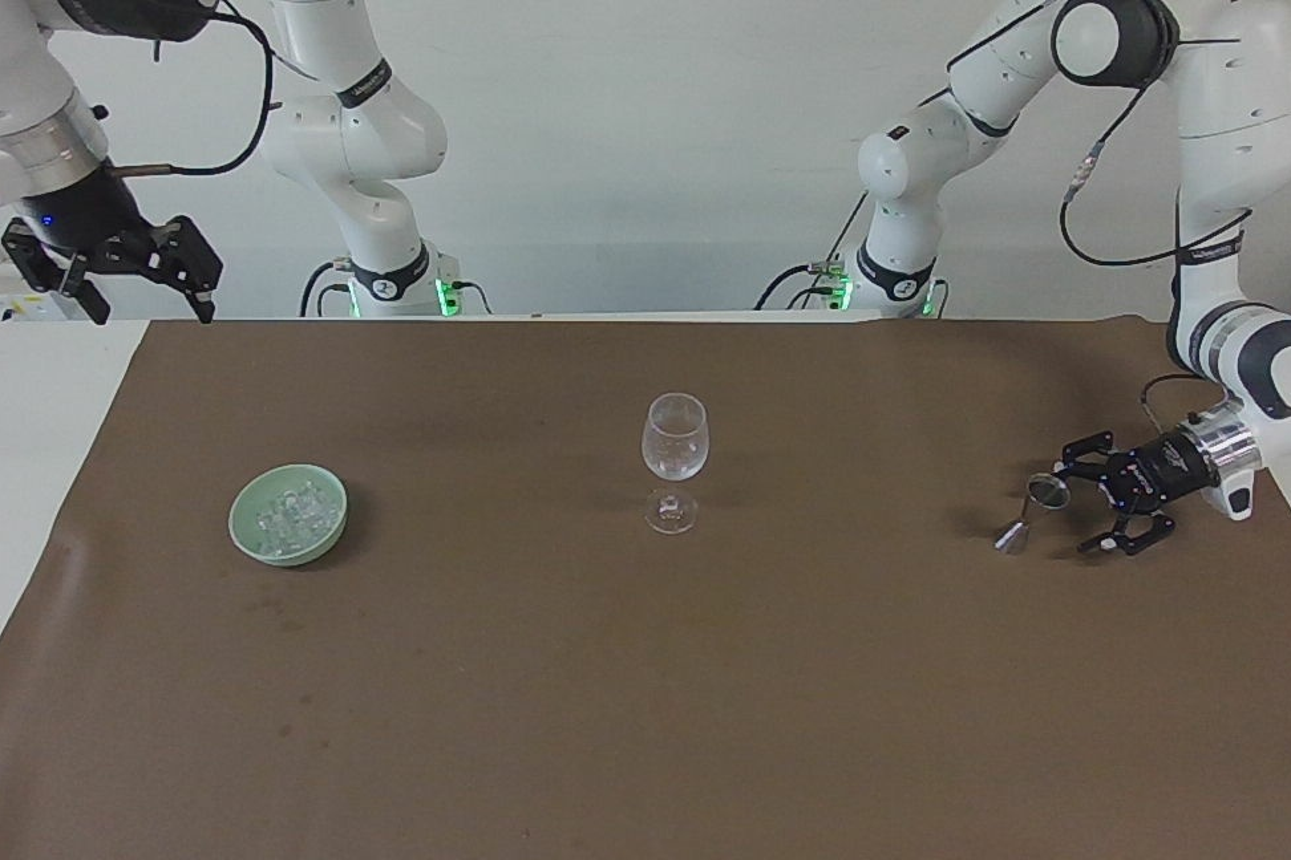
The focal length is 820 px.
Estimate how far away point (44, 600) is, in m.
0.952
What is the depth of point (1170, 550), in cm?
102.6
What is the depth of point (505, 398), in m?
1.151
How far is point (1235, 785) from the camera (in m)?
0.861
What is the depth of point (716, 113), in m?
1.634
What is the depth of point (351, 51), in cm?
100.8
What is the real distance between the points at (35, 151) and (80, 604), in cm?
60.1
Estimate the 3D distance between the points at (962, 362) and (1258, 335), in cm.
38.0
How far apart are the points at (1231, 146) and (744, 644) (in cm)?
70.9
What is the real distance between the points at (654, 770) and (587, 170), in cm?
131.3
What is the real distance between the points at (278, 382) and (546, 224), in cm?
85.8
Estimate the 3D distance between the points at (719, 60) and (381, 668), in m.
1.267
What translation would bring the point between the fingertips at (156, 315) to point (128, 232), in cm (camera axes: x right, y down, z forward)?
3.4, -4.5, -9.3
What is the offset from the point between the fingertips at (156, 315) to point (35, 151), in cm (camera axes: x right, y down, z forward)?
3.1, -7.2, -18.5
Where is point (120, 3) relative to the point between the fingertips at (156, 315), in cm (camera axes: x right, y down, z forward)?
10.1, -15.9, -20.5
